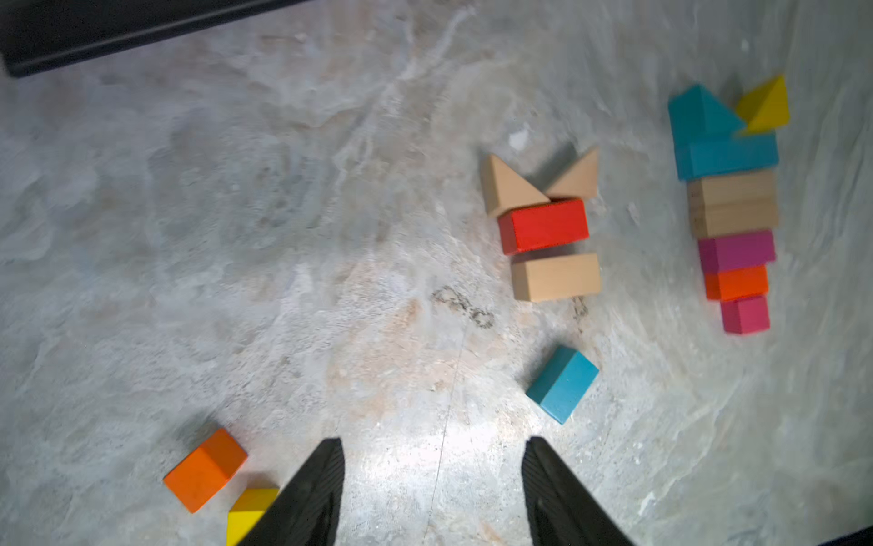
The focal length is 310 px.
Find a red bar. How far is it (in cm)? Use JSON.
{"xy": [544, 226], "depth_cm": 23.0}
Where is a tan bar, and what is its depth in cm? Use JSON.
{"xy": [558, 276], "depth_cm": 23.0}
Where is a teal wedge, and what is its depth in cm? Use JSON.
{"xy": [699, 112], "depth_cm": 25.3}
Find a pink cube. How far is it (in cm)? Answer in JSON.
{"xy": [746, 315], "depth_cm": 26.6}
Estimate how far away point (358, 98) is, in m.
0.24
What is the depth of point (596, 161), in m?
0.24
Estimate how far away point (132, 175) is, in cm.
22.1
